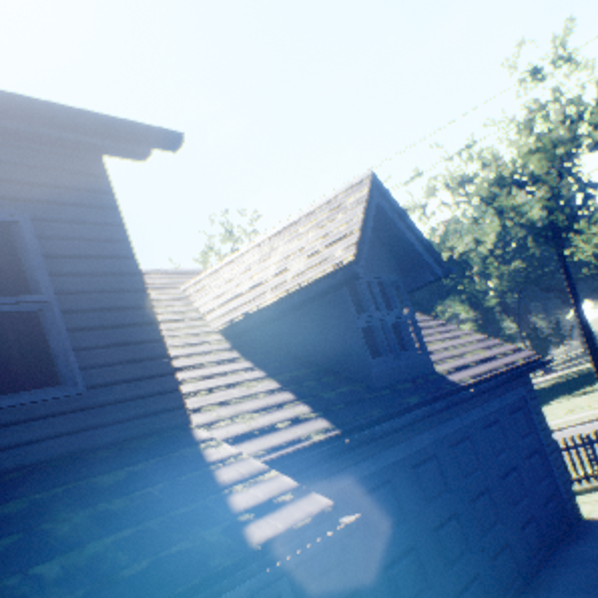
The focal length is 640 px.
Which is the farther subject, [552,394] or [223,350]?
[552,394]

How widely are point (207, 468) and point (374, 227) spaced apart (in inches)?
261

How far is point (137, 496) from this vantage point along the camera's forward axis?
4.40m

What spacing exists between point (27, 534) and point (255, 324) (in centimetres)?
604

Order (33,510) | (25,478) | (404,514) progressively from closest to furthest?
1. (33,510)
2. (25,478)
3. (404,514)

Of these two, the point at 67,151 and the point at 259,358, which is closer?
the point at 67,151

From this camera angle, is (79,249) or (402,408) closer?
(79,249)

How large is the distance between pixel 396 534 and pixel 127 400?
13.9ft

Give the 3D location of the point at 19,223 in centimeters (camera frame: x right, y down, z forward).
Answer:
(-230, -59, 525)

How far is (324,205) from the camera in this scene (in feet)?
35.1

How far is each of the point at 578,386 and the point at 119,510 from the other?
50830 mm

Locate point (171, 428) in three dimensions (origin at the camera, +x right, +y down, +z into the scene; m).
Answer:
(-1.16, 1.18, 5.63)

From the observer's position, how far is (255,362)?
9079 millimetres

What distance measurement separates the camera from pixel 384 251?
36.5 feet

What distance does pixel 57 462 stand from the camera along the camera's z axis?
4602 millimetres

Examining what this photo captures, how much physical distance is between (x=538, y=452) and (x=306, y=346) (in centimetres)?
605

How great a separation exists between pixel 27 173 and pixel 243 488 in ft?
10.7

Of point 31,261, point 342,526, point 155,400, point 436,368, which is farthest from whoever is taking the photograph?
point 436,368

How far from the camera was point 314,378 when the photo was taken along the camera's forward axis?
8.97 meters

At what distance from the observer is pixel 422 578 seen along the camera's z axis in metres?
7.91

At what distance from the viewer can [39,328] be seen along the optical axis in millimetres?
5410

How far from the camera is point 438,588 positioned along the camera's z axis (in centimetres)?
811

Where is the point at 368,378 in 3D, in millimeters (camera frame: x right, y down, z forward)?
(974, 1181, 9251)
